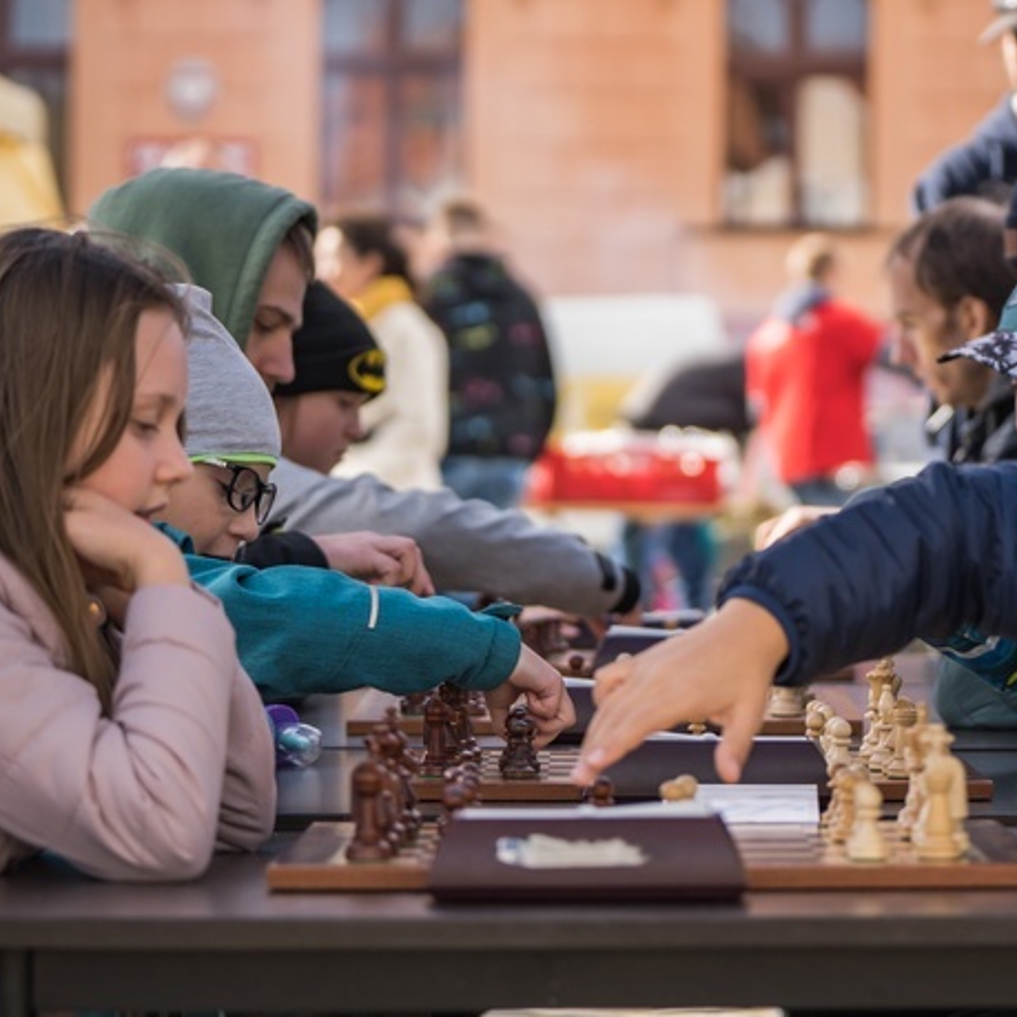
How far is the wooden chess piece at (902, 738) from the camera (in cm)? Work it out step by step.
Endpoints: (907, 699), (896, 778)
True size ≈ 8.8 cm
Size in pixels = √((907 - 896)² + (778 - 699)²) = 80 px
Focal length ≈ 2610 px
Distance from the camera = focal length · true size / size in pixels = 2610 · 8.8 / 80 = 287.1 cm
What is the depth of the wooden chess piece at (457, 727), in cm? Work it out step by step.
Endpoints: (452, 683), (473, 761)
True size ≈ 9.2 cm
Size in pixels = √((473 - 452)² + (761 - 683)²) = 81 px
Distance from the camera = focal length · true size / size in pixels = 2610 · 9.2 / 81 = 296.4 cm
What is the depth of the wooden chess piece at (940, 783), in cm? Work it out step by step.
Endpoints: (940, 724), (940, 860)
True size ≈ 11.7 cm
Size in pixels = 860 - 724 = 136 px
Distance from the camera = focal length · true size / size in pixels = 2610 · 11.7 / 136 = 224.5 cm
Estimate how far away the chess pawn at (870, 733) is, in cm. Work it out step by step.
Endpoints: (874, 709), (867, 762)
True size ≈ 6.2 cm
Size in pixels = √((874 - 867)² + (762 - 709)²) = 53 px
Distance from the camera = focal length · true size / size in pixels = 2610 · 6.2 / 53 = 305.3 cm
